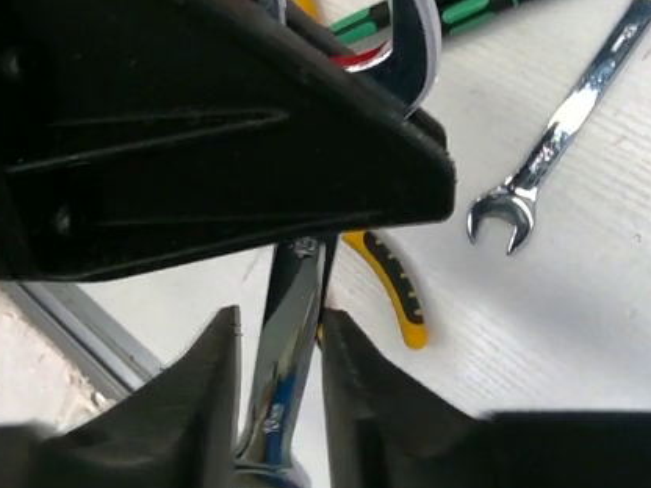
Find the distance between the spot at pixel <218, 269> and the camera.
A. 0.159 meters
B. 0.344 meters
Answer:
B
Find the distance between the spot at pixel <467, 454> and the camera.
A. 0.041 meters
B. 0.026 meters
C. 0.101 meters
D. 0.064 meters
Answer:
A
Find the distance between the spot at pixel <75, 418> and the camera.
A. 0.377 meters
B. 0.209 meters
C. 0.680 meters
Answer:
A
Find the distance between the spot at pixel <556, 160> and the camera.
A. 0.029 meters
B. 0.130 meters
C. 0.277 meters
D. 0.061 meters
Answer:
C
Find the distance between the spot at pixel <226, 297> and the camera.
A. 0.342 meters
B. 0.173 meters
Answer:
A
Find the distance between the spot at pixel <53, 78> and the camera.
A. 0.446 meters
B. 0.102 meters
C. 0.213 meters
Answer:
B
